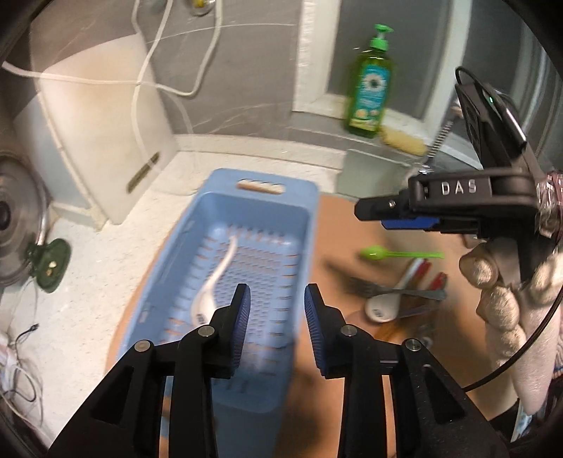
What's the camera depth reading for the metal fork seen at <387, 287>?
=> Around 28 cm
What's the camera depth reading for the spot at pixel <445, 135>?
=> Around 22 cm
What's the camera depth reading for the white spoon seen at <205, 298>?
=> Around 27 cm
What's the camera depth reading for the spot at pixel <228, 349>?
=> Around 7 cm
